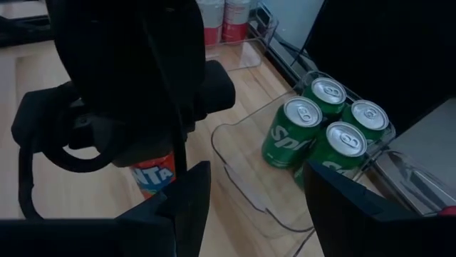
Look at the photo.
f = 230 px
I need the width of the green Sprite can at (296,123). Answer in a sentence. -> It measures about 6 centimeters.
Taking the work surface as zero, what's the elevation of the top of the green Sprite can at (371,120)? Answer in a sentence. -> It reaches 13 centimeters.
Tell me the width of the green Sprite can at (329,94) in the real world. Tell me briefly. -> About 6 centimeters.
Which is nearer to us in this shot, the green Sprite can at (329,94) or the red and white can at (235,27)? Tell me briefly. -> the green Sprite can
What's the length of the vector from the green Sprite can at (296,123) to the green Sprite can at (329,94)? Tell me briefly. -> About 9 centimeters apart.
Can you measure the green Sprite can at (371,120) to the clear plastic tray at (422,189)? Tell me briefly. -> About 16 centimeters apart.
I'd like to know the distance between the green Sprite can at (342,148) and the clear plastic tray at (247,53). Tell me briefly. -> approx 38 centimeters
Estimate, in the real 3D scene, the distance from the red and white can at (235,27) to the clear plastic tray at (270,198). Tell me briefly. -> Roughly 40 centimeters.
